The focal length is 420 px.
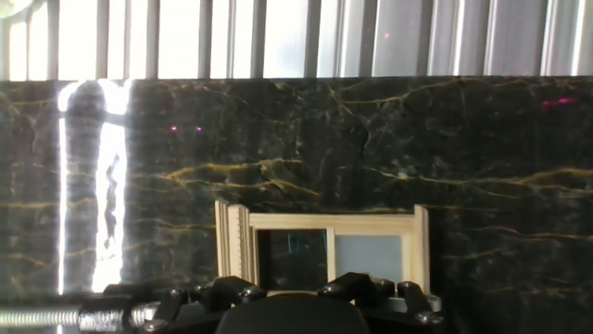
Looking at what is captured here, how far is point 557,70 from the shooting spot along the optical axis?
11.45 inches

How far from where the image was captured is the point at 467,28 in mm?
295

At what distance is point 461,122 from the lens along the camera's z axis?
0.296 meters

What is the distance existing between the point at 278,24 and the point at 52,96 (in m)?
0.182

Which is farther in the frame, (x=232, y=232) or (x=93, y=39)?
(x=93, y=39)

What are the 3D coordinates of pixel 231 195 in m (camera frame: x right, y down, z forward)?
(-0.051, 0.024, 0.315)

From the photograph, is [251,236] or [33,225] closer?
[251,236]

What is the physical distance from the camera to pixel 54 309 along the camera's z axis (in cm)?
32.1

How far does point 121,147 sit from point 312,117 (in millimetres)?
148

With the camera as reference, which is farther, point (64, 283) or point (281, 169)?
point (64, 283)

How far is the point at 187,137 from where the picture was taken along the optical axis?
315 mm

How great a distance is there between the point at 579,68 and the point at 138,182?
0.328 m

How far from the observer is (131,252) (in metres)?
0.326

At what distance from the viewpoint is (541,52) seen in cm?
29.1

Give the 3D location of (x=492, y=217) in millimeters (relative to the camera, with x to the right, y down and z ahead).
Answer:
(137, 39, 299)

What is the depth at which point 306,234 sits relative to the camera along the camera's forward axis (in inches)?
12.26

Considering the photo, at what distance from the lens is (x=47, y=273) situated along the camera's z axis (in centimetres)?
33.3

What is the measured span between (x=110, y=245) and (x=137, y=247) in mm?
22

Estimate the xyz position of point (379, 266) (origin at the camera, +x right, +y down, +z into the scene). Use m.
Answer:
(0.058, 0.075, 0.304)

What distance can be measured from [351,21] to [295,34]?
42 mm

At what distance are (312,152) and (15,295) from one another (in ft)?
0.871
